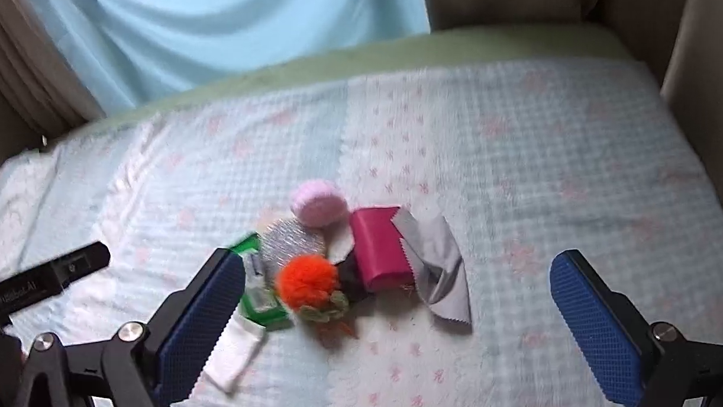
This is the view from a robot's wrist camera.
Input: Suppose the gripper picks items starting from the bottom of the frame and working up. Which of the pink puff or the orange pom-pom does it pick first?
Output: The orange pom-pom.
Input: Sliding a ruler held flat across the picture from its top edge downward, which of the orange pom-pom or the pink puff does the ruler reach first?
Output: The pink puff.
